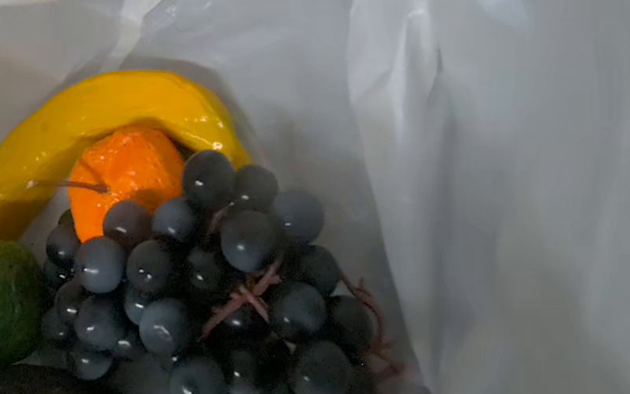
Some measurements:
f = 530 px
Input: Where along the depth axis is the spot at <190, 228>, counting from the camera?
1. 173 millimetres 2. 93 millimetres 3. 322 millimetres 4. 50 millimetres
Output: 1
Input: I want the one farther from the camera, the spot at <93, 366> or the spot at <42, 152>.
1. the spot at <42, 152> 2. the spot at <93, 366>
Output: 1
Input: Of the spot at <99, 188> and the spot at <313, 362>, which one is farther from the camera?
1. the spot at <313, 362> 2. the spot at <99, 188>
Output: 2
Input: distance from camera to the spot at <79, 384>?
1. 402 millimetres 2. 192 millimetres 3. 1772 millimetres 4. 844 millimetres
Output: 2
Input: Estimate the distance between the camera and the spot at <34, 297>.
1. 838 millimetres 2. 199 millimetres 3. 408 millimetres 4. 97 millimetres
Output: 2
Input: Now find how far the spot at <93, 366> is from the spot at <34, 297>.
1. 11 millimetres 2. 40 millimetres 3. 77 millimetres 4. 21 millimetres
Output: 2
